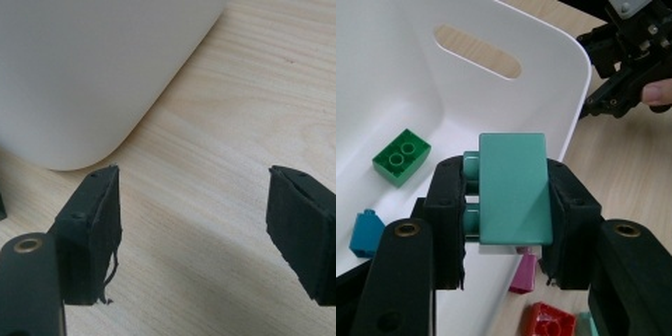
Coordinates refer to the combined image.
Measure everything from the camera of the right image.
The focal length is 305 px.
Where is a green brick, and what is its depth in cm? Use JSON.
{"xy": [402, 155], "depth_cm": 28.5}
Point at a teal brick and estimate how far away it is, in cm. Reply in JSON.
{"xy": [513, 188], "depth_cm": 9.4}
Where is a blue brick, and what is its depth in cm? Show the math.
Location: (366, 233)
Opposite edges: (358, 257), (373, 212)
Size in pixels = √((373 - 358)² + (257 - 212)²) = 47 px
Actual size ≈ 4.0 cm
Depth = focal length · actual size / size in pixels = 305 · 4.0 / 47 = 26.0 cm
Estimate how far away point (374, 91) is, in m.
0.299
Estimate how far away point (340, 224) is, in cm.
27.1
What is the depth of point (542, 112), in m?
0.264
